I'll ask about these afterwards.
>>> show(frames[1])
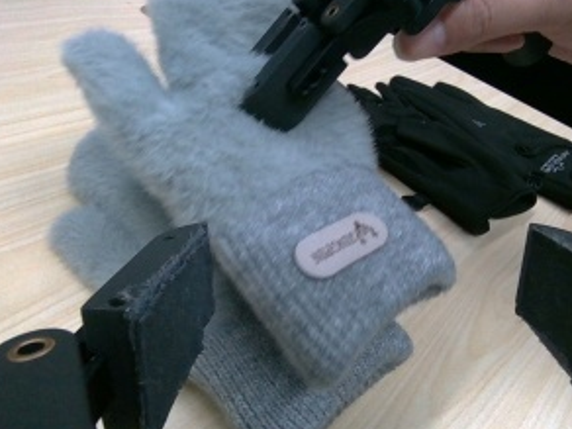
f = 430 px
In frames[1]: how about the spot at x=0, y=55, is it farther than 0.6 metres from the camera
No.

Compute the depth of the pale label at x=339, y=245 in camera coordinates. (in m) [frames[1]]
0.14 metres.

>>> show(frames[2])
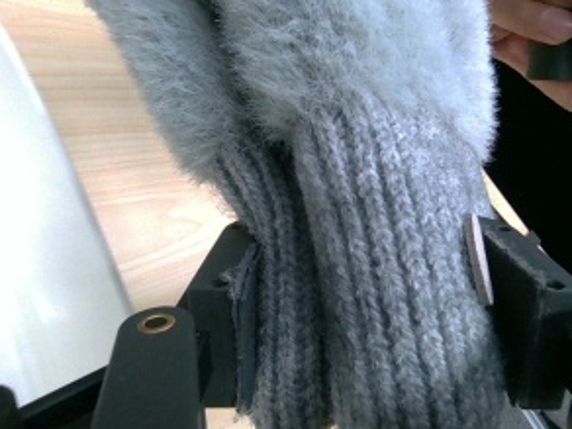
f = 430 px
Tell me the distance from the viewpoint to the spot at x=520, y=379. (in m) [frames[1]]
0.20 metres.

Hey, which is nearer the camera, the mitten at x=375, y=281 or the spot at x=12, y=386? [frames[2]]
The mitten at x=375, y=281.

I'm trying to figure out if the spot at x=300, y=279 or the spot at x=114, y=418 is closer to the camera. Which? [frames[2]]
The spot at x=114, y=418.

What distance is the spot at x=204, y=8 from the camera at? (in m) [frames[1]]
0.18 metres.

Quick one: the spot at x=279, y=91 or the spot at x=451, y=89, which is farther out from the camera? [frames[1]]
The spot at x=451, y=89.

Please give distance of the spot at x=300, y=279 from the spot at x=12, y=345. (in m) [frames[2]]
0.18 metres.

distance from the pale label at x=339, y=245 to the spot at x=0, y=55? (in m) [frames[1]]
0.35 metres.

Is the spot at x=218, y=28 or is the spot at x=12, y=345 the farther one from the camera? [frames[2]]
The spot at x=12, y=345.

